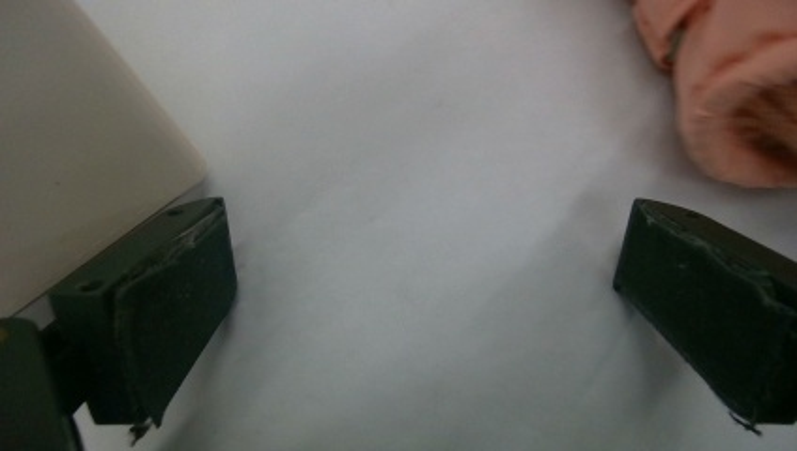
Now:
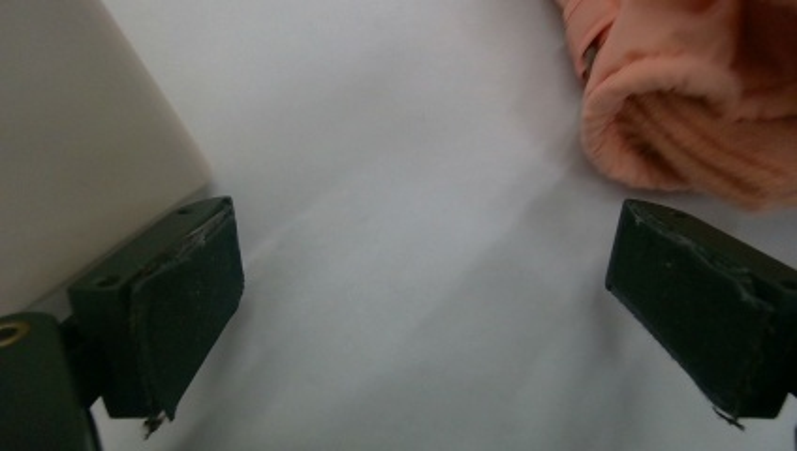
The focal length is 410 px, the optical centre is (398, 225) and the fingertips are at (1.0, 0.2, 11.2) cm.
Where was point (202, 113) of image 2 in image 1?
[199, 105]
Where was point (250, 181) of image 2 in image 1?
[251, 177]
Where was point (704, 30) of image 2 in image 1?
out of view
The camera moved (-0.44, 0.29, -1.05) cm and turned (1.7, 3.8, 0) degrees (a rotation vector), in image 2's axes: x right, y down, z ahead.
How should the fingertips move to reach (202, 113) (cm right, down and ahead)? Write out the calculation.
In image 1: (199, 105)
Lens distortion: small
Corrected for the turn = (199, 105) rotated by (-1.7, -3.8, 0) degrees = (166, 114)
Disparity in x = 166 - 202 = -36 px
Pixels from centre = 166 - 398 = -232 px
Depth = (focal length × move right - pixels from centre × move ahead) / disparity = (410 × (-0.44) - (-232) × (-1.05)) / (-36) = (-180.4 - 243.6) / (-36) = -424 / (-36) = 11.8 cm
Right of the camera = (x - centre x) × depth / focal length = (202 - 398) × 11.8 / 410 = -5.6 cm
Down from the camera = (y - centre y) × depth / focal length = (113 - 225) × 11.8 / 410 = -3.2 cm
Offset = (right, down, depth) - fingertips = (-5.6, -3.2, 11.8) - (1.0, 0.2, 11.2) = (-6.6, -3.4, 0.6) cm
Between the fingers? no
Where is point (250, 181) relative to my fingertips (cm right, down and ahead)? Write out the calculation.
In image 1: (251, 177)
Lens distortion: small
Corrected for the turn = (251, 177) rotated by (-1.7, -3.8, 0) degrees = (220, 188)
Disparity in x = 220 - 250 = -30 px
Pixels from centre = 220 - 398 = -178 px
Depth = (focal length × move right - pixels from centre × move ahead) / disparity = (410 × (-0.44) - (-178) × (-1.05)) / (-30) = (-180.4 - 186.9) / (-30) = -367.3 / (-30) = 12.2 cm
Right of the camera = (x - centre x) × depth / focal length = (250 - 398) × 12.2 / 410 = -4.4 cm
Down from the camera = (y - centre y) × depth / focal length = (181 - 225) × 12.2 / 410 = -1.3 cm
Offset = (right, down, depth) - fingertips = (-4.4, -1.3, 12.2) - (1.0, 0.2, 11.2) = (-5.4, -1.5, 1.0) cm
Between the fingers? no
